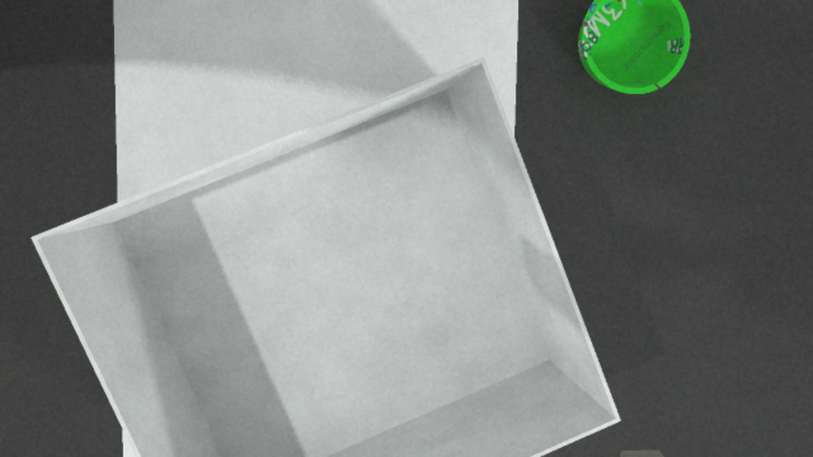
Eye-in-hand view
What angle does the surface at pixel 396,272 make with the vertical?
90 degrees
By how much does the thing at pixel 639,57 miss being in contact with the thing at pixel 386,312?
9cm
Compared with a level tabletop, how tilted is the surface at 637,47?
0 degrees
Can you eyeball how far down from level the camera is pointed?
82 degrees
